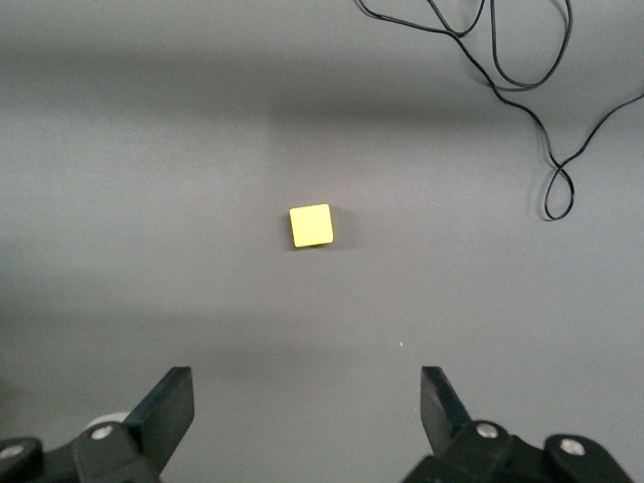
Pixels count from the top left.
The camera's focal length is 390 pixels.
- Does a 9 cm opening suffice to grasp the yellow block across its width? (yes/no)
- yes
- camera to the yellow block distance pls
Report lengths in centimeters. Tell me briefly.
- Roughly 50.8 cm.
